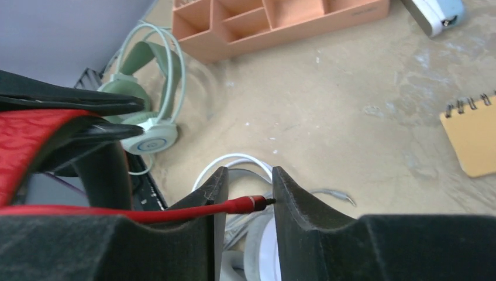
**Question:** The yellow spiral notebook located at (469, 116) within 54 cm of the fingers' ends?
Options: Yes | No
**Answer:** Yes

